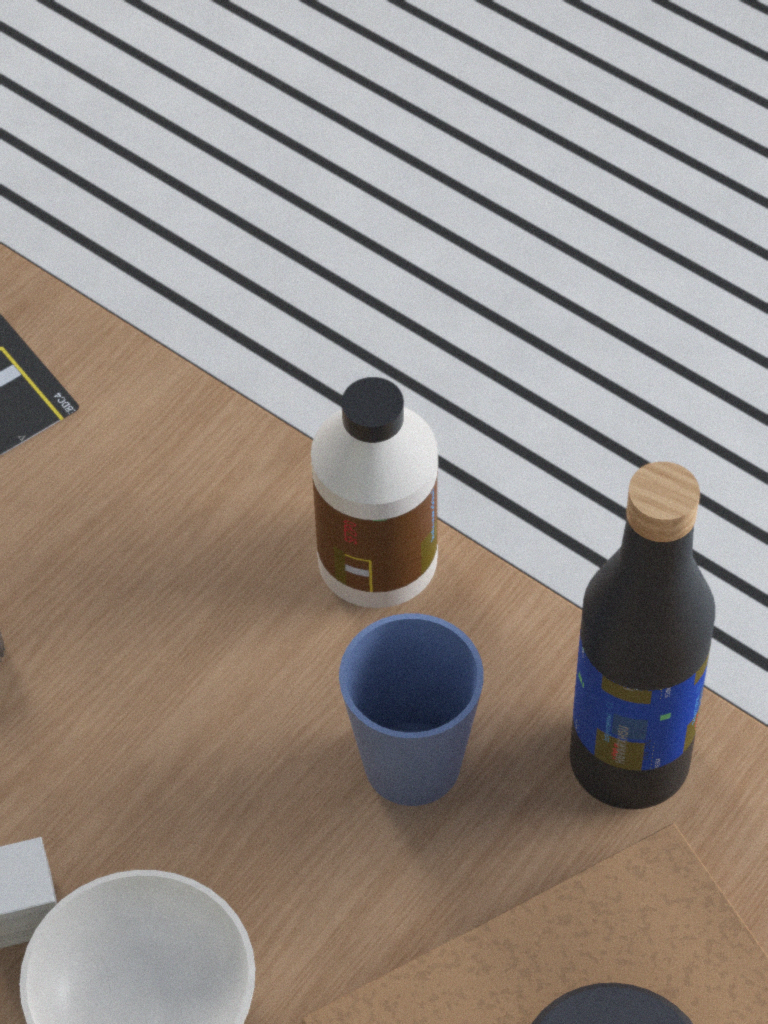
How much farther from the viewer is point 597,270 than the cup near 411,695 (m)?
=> 1.13
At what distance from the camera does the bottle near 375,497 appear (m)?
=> 1.26
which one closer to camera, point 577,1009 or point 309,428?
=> point 577,1009
